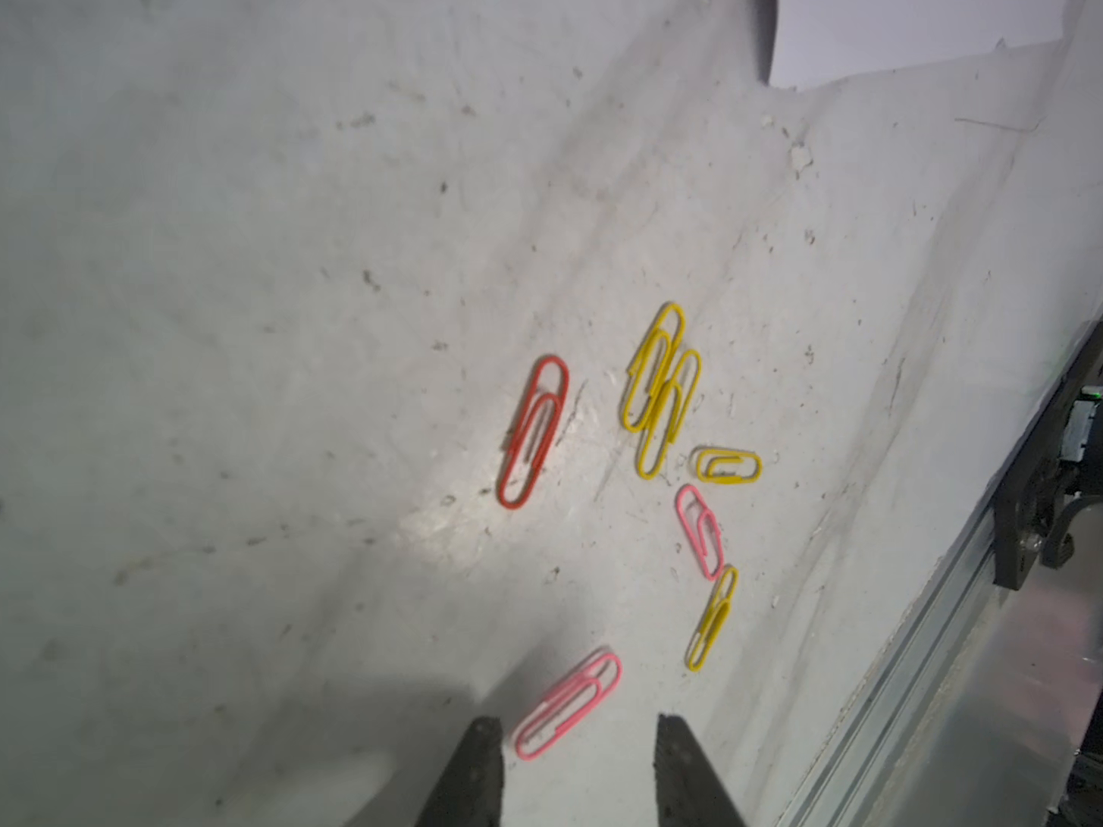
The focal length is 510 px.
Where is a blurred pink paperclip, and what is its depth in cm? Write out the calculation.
Position in the image: (567, 705)
Endpoints: (514, 751), (618, 657)
Size in the image = sqrt((618 - 514)^2 + (751 - 657)^2) = 140 px
Actual size: about 2.9 cm
Distance = focal length * actual size / size in the image = 510 * 2.9 / 140 = 10.6 cm
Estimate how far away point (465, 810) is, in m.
0.071
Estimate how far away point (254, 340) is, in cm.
6.8
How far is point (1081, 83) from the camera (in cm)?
24.1
